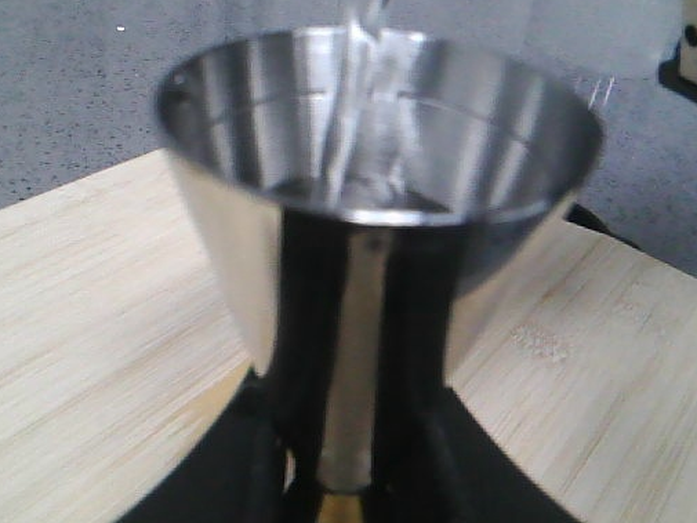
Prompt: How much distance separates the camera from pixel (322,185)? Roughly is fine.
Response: 10 cm.

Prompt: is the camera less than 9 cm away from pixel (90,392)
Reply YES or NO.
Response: NO.

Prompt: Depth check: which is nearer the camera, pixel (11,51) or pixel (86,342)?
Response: Pixel (86,342).

